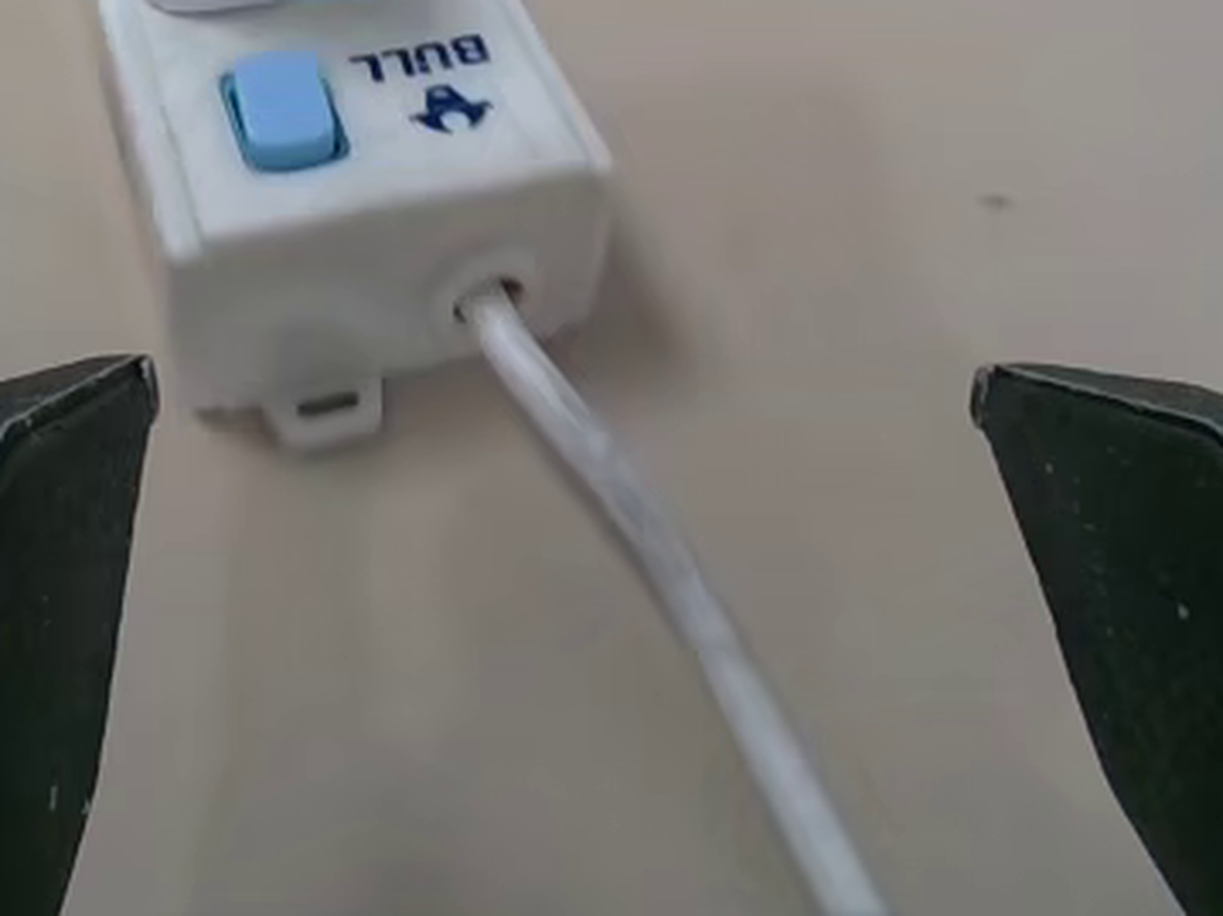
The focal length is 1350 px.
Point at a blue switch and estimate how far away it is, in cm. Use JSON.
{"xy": [281, 107], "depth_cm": 16.5}
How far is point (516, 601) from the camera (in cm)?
16.5
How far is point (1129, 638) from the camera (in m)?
0.084
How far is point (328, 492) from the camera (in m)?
0.175
